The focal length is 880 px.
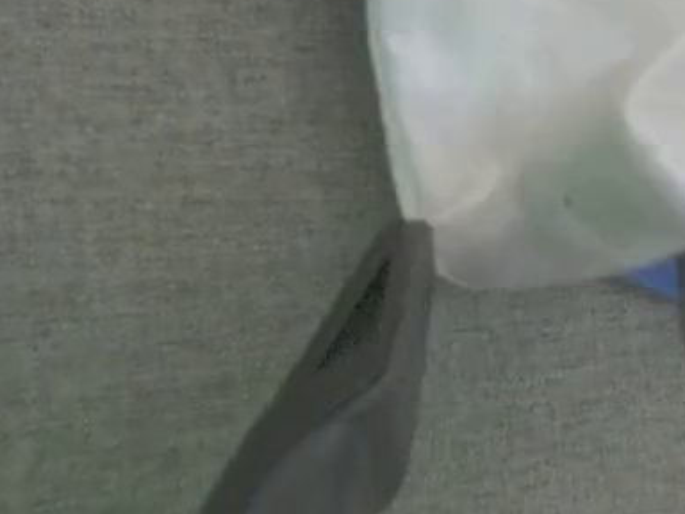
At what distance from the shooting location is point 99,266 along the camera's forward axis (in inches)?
4.55

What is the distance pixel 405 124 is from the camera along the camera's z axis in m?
0.115

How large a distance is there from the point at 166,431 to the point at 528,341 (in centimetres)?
5.8

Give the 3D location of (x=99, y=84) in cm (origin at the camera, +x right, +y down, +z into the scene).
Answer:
(-3.0, -2.2, 11.7)

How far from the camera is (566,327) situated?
14.4 centimetres

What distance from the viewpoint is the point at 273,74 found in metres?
0.123

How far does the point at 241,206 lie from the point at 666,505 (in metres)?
0.088

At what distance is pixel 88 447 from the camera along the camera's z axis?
115 mm

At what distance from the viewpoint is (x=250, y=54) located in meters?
0.123

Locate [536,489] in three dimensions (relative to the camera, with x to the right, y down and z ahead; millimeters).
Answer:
(31, 37, 141)

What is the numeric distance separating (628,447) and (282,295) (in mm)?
67

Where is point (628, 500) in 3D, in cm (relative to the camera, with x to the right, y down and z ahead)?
(4.8, 4.1, 14.5)

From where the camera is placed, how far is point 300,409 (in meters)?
0.085

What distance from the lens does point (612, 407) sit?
0.145 metres

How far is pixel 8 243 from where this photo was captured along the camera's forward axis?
113mm

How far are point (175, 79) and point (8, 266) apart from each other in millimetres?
31

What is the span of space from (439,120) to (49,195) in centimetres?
4.9

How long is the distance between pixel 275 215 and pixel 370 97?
0.072 feet
